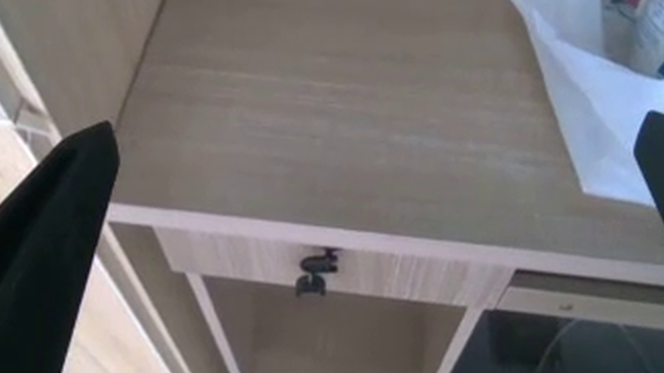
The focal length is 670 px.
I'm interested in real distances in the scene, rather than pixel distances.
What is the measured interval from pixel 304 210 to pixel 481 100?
0.16 metres

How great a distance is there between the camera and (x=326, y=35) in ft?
1.78

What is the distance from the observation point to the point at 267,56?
52.8 cm

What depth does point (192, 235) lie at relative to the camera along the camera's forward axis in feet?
1.66

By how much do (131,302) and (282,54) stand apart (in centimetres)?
25.2

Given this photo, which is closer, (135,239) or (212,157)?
(212,157)

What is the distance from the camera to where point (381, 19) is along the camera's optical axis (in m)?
0.55

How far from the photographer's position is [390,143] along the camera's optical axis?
0.49 m

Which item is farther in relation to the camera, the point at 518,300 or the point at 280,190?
the point at 518,300

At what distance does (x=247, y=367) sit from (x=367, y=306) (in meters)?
0.20

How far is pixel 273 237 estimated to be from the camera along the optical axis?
463mm

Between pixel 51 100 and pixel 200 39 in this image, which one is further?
pixel 200 39

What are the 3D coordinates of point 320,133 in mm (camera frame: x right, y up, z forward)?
(-9, 38, 490)

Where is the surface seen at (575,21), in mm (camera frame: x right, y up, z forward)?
(188, 128, 527)

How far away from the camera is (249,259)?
523 mm

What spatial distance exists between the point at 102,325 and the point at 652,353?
0.87 m

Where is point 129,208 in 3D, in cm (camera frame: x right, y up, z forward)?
(-13.9, -1.6, 45.9)

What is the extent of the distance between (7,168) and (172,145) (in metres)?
0.12

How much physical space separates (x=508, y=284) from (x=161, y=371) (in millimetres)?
421

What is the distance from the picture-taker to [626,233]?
0.45 meters

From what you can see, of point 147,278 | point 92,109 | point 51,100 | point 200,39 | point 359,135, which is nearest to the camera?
point 51,100

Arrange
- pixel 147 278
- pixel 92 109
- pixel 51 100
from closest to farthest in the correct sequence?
pixel 51 100 → pixel 92 109 → pixel 147 278

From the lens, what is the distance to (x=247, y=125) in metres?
0.49
